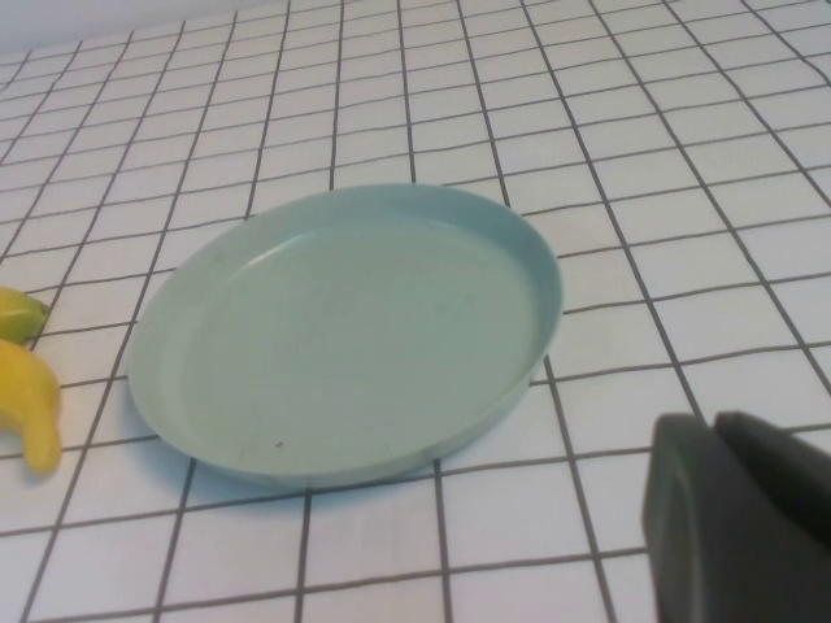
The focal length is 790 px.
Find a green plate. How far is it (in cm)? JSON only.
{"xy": [347, 336], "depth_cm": 37.1}
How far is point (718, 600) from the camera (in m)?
0.07
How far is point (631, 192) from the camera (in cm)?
43.4
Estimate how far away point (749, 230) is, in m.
0.40
